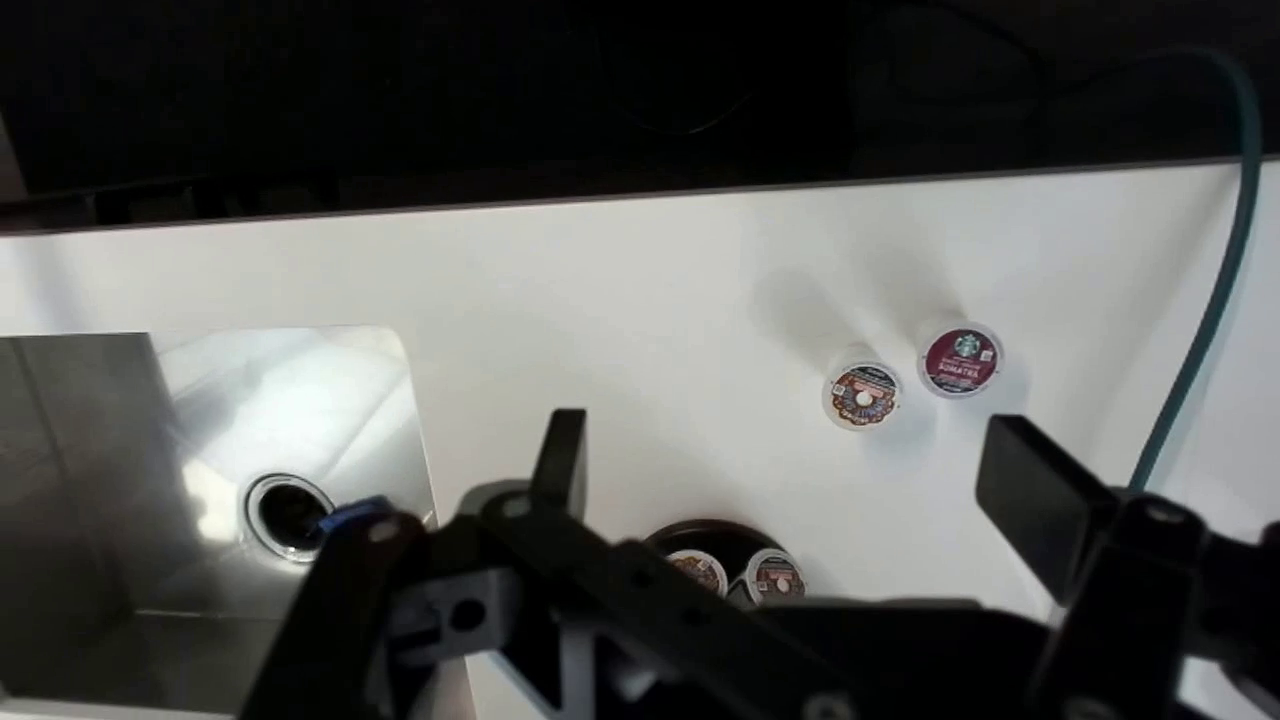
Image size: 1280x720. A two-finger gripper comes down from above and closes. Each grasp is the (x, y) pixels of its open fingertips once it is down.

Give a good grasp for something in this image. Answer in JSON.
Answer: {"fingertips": [[899, 375], [1001, 314]]}

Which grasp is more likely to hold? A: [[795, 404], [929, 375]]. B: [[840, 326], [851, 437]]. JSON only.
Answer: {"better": "B", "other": "blocked"}

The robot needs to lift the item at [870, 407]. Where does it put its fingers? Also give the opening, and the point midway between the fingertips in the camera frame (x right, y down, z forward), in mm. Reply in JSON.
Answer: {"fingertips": [[791, 390], [923, 403]], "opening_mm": 84, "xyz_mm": [138, 22, 478]}

